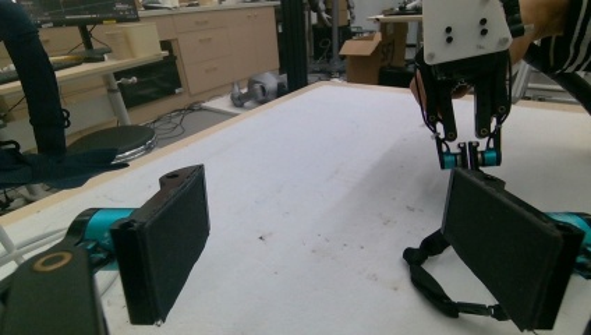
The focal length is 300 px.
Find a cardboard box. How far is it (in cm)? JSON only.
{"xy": [377, 50], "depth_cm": 220.8}
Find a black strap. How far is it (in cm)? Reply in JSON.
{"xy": [434, 244], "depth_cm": 23.2}
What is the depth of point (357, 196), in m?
0.32
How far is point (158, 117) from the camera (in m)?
2.66
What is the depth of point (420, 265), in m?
0.23
